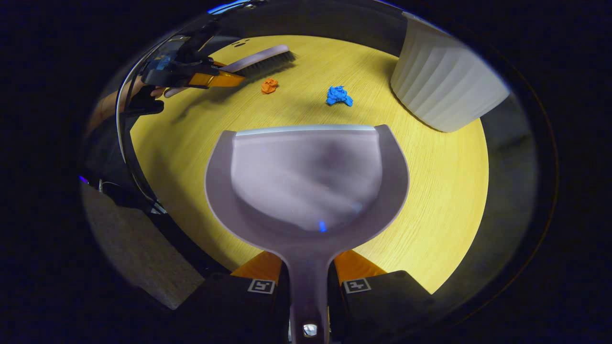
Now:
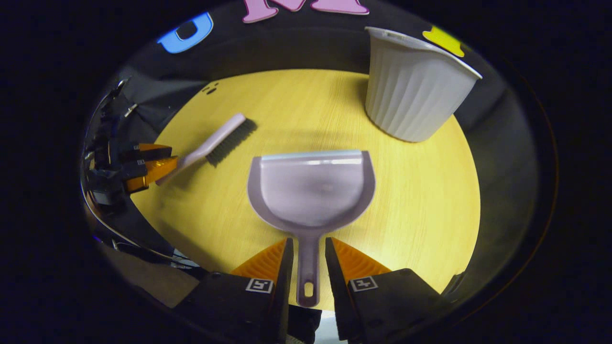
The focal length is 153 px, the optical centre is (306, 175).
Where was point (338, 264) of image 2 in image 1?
on the gripper
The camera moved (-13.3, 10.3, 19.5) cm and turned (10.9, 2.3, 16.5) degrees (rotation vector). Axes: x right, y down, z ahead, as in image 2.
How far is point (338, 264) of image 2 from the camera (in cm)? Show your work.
Match in image 1: it moves with the camera, so can't triangulate
Depth by eye ≈ 9.4 cm
